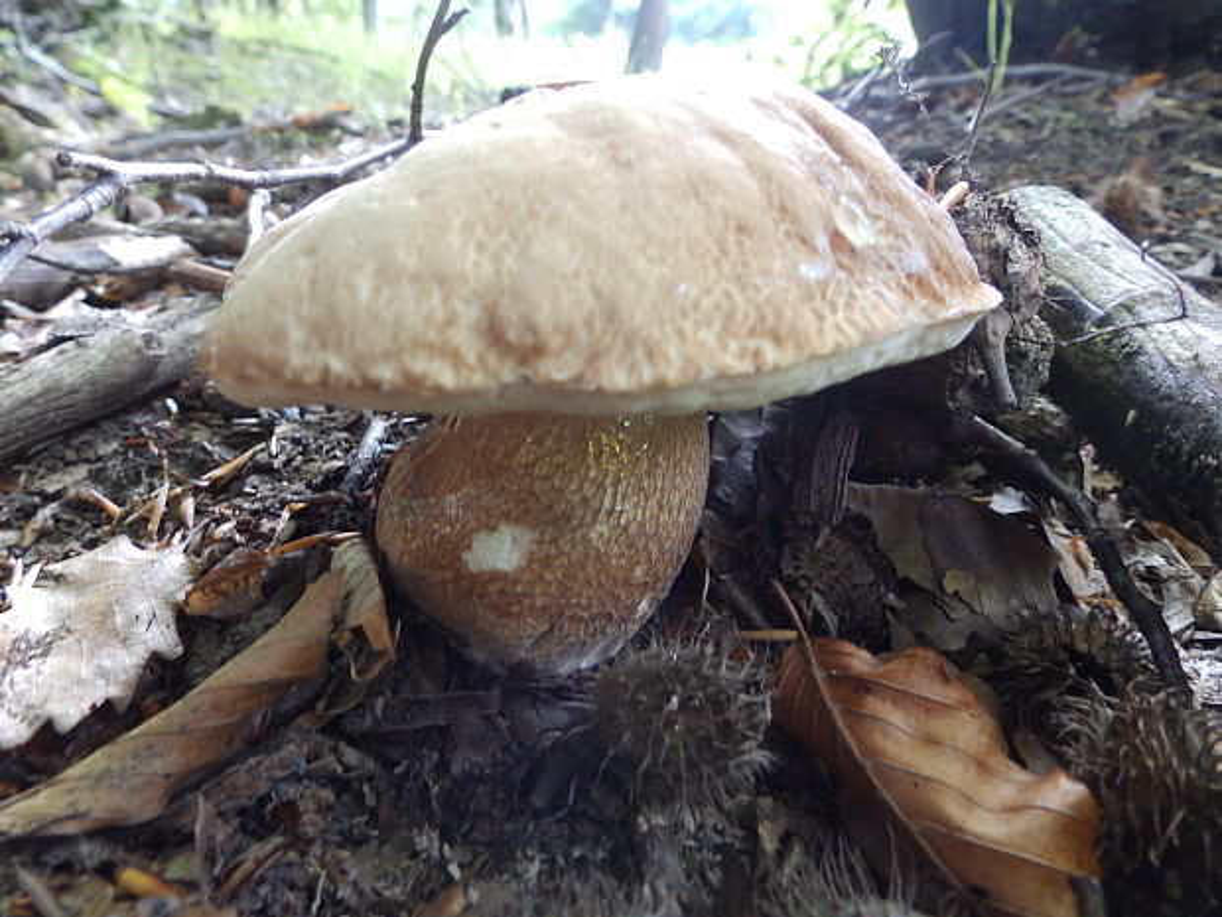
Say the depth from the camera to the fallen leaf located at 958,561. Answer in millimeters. The fallen leaf located at 958,561 sits about 183 millimeters away.
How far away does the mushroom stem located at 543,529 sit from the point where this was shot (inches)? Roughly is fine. 6 inches.
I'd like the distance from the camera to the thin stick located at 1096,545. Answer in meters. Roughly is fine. Approximately 0.17 meters.
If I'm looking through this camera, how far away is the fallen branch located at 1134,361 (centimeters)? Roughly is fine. 19 centimeters from the camera.
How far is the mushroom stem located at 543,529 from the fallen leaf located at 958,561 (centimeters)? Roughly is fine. Roughly 9 centimeters in a straight line.
